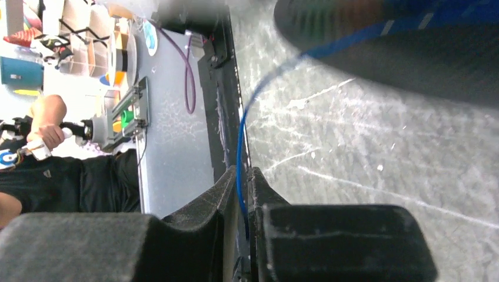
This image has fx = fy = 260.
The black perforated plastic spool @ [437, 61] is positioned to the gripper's right.
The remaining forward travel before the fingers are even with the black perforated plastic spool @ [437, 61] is 14.8 centimeters.
